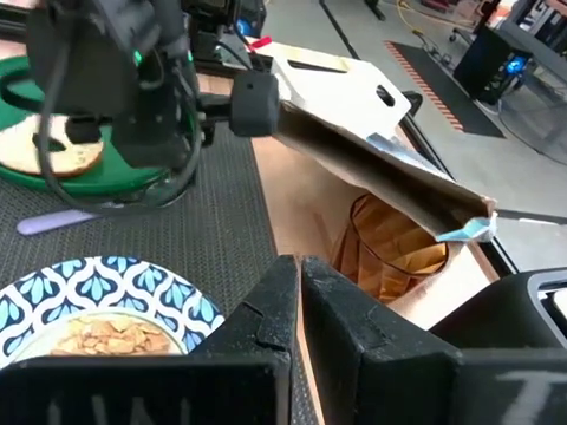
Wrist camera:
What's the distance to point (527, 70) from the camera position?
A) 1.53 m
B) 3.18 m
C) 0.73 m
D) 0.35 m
B)
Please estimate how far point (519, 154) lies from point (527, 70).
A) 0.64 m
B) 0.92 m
B)
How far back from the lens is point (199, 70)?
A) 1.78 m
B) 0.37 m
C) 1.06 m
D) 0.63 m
D)
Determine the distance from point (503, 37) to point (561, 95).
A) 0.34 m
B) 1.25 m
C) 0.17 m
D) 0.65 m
D)
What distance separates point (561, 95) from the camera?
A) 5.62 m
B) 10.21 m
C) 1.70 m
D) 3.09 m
D)
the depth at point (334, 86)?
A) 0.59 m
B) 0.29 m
A)
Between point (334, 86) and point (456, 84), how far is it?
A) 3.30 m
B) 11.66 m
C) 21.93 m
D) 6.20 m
A)
